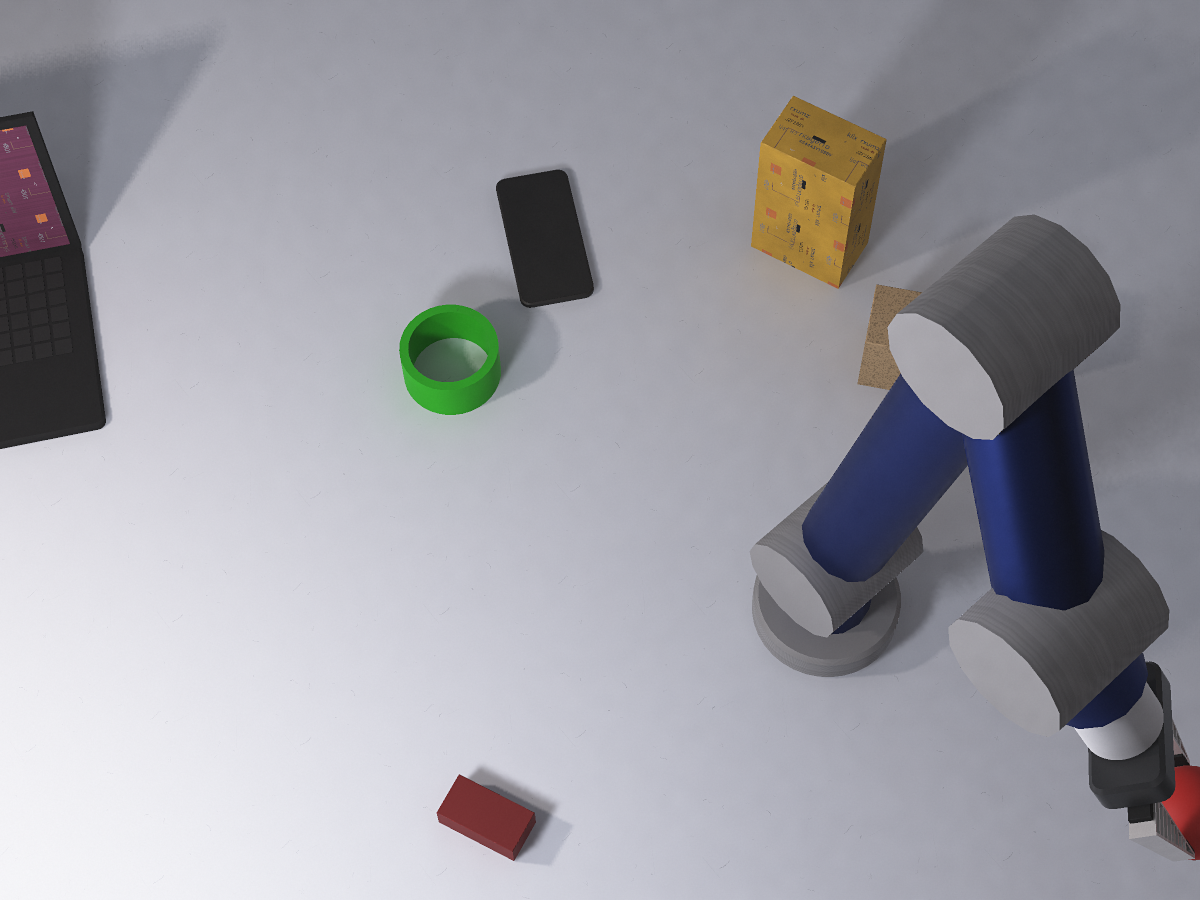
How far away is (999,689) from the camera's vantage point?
4.791 ft

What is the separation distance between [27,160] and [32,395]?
0.220 m

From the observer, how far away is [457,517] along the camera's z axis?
2.001m

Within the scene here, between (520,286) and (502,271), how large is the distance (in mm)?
30

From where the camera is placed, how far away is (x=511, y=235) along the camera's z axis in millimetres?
2134

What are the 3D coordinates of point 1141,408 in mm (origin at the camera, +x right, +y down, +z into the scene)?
(510, -39, 2047)

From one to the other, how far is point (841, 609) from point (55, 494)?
0.745 metres

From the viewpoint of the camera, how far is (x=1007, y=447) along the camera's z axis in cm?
137.4

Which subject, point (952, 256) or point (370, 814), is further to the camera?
point (952, 256)

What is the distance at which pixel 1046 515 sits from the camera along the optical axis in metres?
1.388

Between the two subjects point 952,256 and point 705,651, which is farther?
point 952,256

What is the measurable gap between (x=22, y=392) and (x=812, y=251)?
76.2 cm

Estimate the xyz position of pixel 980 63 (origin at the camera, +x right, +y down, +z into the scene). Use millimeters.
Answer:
(392, -398, 2236)

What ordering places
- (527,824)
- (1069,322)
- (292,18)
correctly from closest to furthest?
(1069,322), (527,824), (292,18)

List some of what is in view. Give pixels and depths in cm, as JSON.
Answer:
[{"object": "block", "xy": [486, 817], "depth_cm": 184.0}, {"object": "box", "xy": [816, 191], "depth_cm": 199.6}]

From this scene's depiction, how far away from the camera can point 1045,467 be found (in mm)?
1377

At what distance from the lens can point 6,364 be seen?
6.782 ft

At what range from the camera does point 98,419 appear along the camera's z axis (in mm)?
2040
